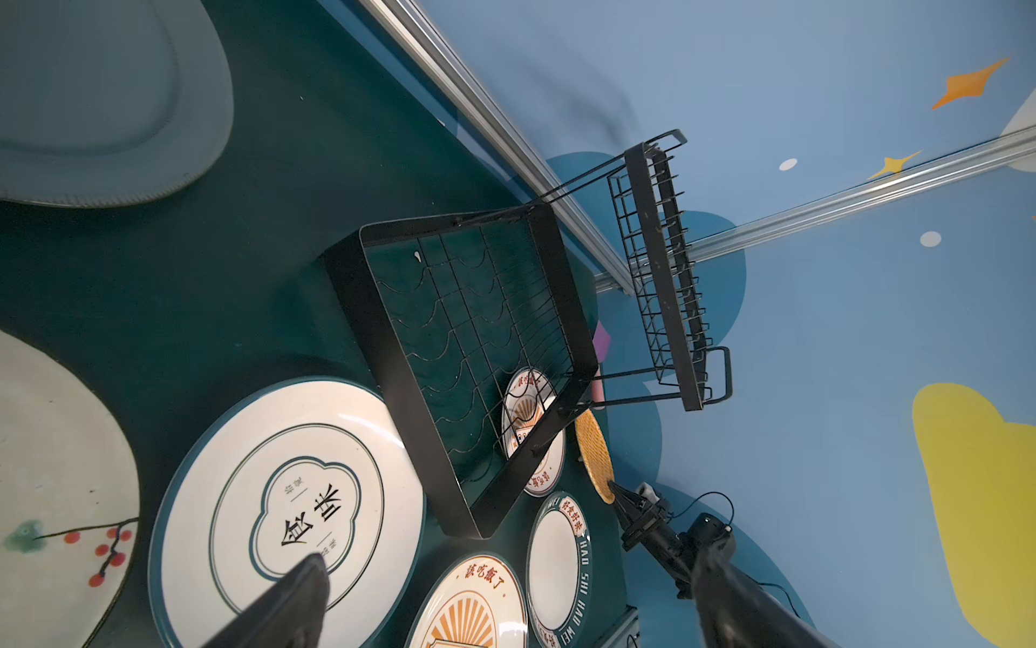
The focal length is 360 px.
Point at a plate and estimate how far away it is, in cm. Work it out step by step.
Position in the image: (297, 480)
Opposite edges: (159, 511), (423, 513)
Span in the image = √((423 − 159)² + (513 − 511)²) = 264 px
Real span ≈ 19.4 cm
Depth = focal length × real span ÷ span in the image = 360 × 19.4 ÷ 264 = 26.5 cm
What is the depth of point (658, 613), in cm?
76.6
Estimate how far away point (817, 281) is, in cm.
71.0
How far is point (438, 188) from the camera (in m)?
0.468
